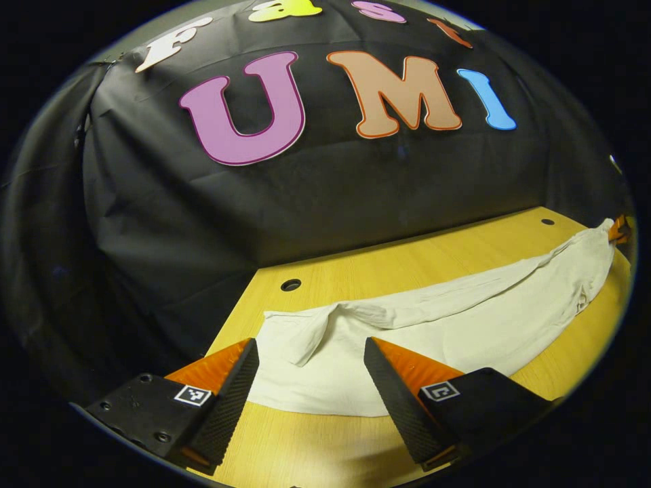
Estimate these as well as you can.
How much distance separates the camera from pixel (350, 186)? 491 millimetres.
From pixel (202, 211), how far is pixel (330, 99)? 432 millimetres.
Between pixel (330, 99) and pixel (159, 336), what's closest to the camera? Pixel (330, 99).
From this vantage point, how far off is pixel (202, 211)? 482 millimetres.
